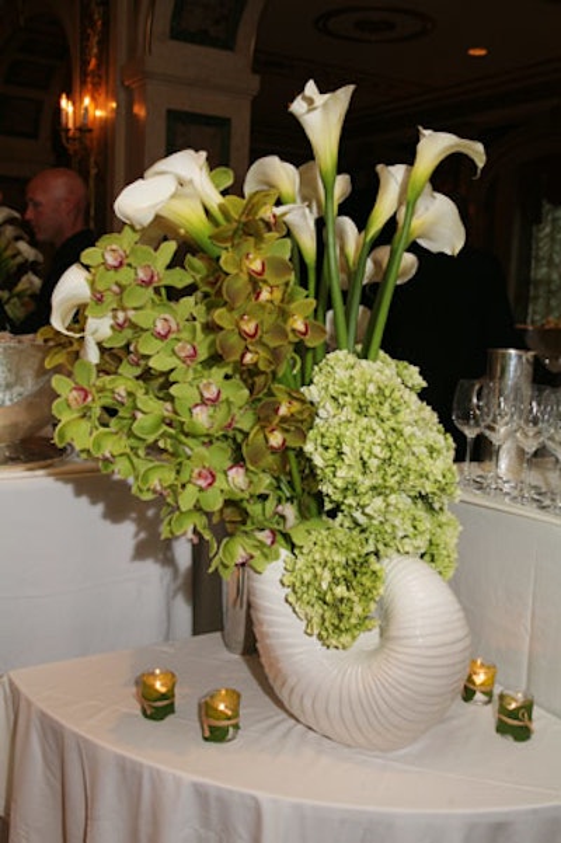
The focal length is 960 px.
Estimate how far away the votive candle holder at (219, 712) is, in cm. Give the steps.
Edge pixels: (219, 688), (219, 743)
Real size ~ 6.7 cm
Size in pixels = 743 - 688 = 55 px
Distance = focal length * real size / size in pixels = 960 * 6.7 / 55 = 116.9 cm
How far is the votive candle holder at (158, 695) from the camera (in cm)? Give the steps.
Edge pixels: (156, 668), (157, 721)
Real size ~ 6.7 cm
Size in pixels = sqrt((157 - 156)**2 + (721 - 668)**2) = 53 px
Distance = focal length * real size / size in pixels = 960 * 6.7 / 53 = 121.4 cm
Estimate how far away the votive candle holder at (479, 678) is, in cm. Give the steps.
Edge pixels: (479, 658), (479, 703)
Real size ~ 6.2 cm
Size in pixels = 703 - 658 = 45 px
Distance = focal length * real size / size in pixels = 960 * 6.2 / 45 = 132.3 cm
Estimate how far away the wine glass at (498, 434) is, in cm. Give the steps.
Edge pixels: (499, 380), (499, 490)
Real size ~ 18.3 cm
Size in pixels = 490 - 380 = 110 px
Distance = focal length * real size / size in pixels = 960 * 18.3 / 110 = 159.7 cm
